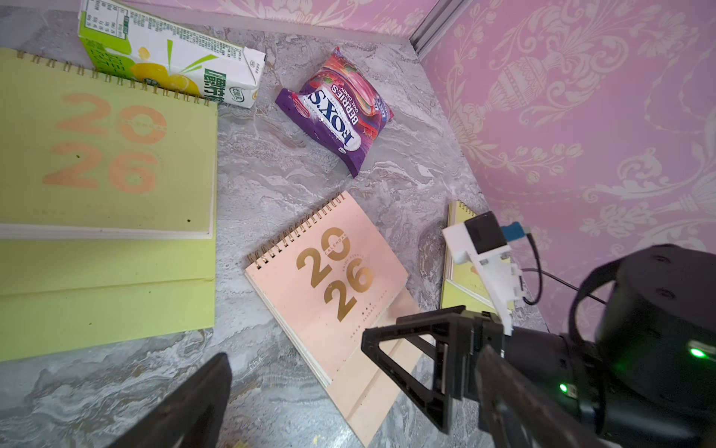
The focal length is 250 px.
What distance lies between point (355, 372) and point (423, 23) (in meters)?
0.634

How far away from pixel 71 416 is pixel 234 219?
0.169m

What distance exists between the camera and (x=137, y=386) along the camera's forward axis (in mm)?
189

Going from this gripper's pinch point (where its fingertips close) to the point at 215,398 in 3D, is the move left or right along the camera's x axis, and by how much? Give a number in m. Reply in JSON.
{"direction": "left", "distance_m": 0.047}

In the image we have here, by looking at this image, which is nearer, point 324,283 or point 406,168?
point 324,283

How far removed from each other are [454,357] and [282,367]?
0.548 feet

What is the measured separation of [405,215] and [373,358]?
0.222 metres

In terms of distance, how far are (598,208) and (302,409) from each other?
558 mm

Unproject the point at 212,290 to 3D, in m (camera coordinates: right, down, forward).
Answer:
(-0.130, 0.060, 0.228)

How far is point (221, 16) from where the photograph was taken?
1.091ft

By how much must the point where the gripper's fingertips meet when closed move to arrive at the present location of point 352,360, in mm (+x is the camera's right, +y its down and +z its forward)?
(-3, 97, 187)

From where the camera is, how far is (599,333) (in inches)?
6.35

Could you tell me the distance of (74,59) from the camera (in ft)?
0.750

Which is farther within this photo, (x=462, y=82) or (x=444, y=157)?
(x=462, y=82)

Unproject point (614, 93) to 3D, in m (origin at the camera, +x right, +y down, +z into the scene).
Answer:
(0.406, -0.185, 0.392)

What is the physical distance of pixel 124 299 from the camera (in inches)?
7.74

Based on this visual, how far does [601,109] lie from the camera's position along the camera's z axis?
40.7 centimetres

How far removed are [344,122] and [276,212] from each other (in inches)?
5.61

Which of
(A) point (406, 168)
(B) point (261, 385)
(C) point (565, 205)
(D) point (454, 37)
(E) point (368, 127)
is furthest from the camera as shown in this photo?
(D) point (454, 37)

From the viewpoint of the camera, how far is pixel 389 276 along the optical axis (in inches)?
12.72

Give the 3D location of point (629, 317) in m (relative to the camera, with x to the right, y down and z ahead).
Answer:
(0.144, 0.048, 0.132)

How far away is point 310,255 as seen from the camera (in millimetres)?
278

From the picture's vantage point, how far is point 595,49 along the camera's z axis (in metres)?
0.393

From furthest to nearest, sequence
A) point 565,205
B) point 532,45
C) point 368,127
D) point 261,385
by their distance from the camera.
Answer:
point 565,205 > point 532,45 > point 368,127 > point 261,385

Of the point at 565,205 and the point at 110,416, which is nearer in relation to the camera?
the point at 110,416

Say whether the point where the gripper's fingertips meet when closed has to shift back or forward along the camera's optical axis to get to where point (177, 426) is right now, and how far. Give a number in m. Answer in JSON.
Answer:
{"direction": "back", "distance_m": 0.028}

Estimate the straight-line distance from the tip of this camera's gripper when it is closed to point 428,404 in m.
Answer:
0.104
